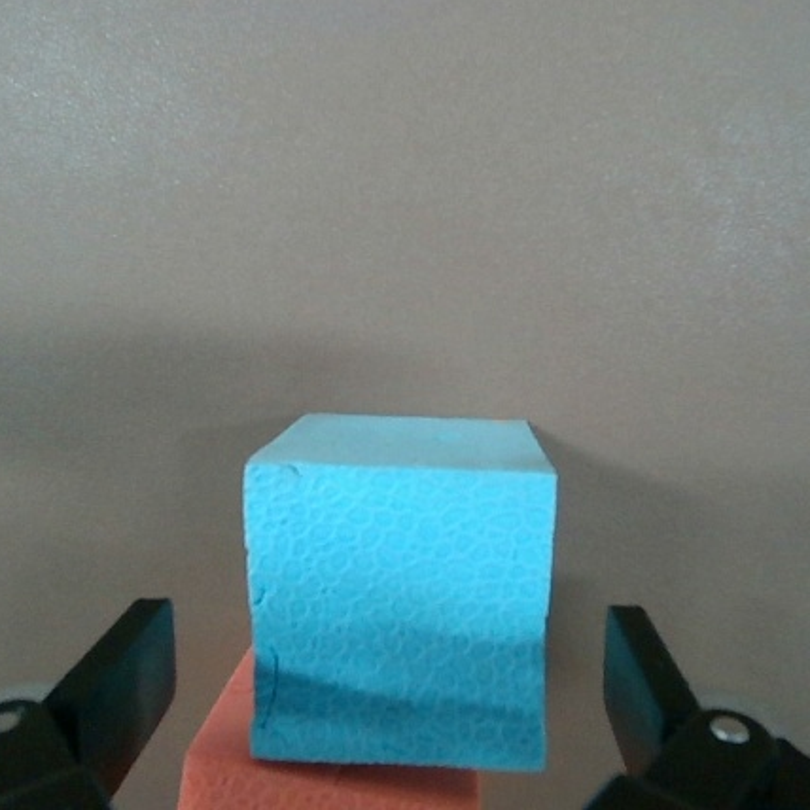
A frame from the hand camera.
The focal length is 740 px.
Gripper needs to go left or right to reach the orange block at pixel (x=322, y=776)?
Left
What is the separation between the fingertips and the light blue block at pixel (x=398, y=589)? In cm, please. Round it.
4 cm
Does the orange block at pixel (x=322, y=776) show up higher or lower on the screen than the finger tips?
Lower
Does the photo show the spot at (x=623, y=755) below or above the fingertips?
Below
